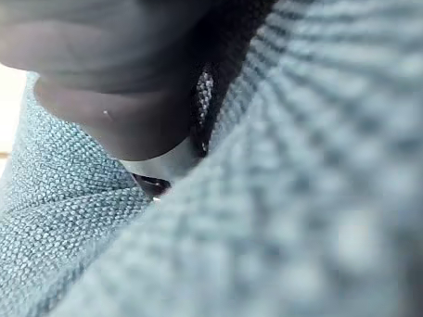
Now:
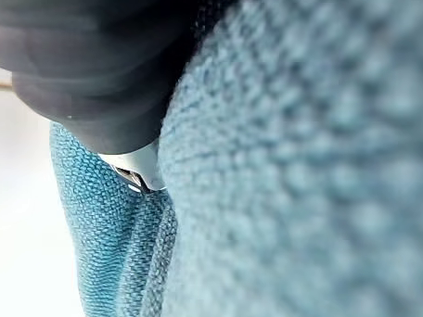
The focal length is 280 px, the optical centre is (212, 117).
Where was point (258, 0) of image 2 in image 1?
moved
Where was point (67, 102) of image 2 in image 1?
moved
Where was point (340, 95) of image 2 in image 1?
moved
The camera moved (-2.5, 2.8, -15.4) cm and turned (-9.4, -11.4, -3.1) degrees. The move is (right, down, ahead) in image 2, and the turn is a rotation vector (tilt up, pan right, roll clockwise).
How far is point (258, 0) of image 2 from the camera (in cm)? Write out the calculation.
Match in image 1: it moved, so can't triangulate
Depth by eye ≈ 5.1 cm
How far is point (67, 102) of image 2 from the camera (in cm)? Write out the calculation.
Match in image 1: it moved, so can't triangulate
Depth by eye ≈ 7.6 cm
